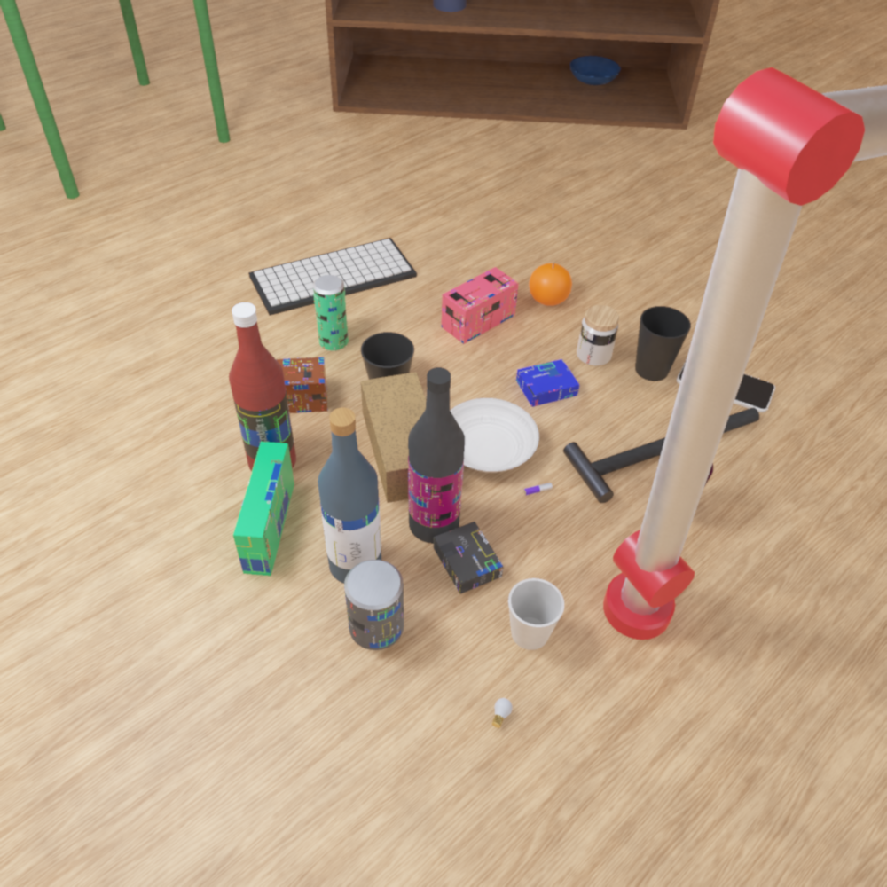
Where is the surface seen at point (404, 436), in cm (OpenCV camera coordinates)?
(-6.0, -1.0, 125.9)

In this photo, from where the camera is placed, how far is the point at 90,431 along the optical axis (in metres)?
1.349

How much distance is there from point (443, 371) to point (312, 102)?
138.4 cm

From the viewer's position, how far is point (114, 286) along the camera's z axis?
160.0 cm

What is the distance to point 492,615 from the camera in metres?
1.144

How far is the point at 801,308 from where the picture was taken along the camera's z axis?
1.616 m

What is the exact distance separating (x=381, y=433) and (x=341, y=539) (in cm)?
22.7

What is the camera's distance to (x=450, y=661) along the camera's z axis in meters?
1.096

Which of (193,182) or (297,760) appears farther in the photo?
(193,182)

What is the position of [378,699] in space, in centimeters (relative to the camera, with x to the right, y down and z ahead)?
(-8.3, 32.4, 105.8)

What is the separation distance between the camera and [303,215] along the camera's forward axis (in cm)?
178.0

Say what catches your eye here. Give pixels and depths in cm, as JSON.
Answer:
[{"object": "can", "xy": [374, 604], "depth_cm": 102.4}, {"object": "keyboard", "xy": [345, 263], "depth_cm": 164.2}]

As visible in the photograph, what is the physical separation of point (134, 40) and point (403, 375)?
1.347 meters

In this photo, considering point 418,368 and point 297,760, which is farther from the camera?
point 418,368

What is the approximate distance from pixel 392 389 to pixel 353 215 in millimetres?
622

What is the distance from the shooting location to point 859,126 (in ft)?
1.937

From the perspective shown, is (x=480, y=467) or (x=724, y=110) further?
(x=480, y=467)

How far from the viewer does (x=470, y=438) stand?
135.7cm
